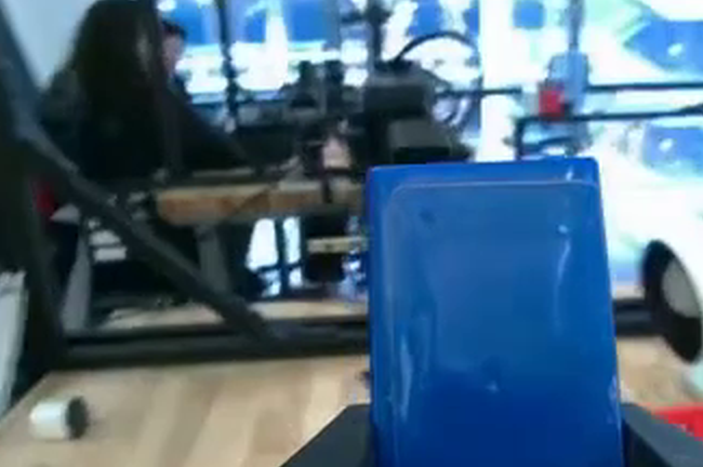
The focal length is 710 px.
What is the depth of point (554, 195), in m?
0.098
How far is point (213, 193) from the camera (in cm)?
166.1
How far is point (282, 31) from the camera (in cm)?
374.3
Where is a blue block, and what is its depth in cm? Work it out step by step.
Location: (496, 381)
Edge pixels: (373, 385), (615, 377)
Size in pixels = sqrt((615 - 373)**2 + (385 - 377)**2) = 242 px
True size ~ 3.2 cm
Depth = focal length * true size / size in pixels = 710 * 3.2 / 242 = 9.4 cm
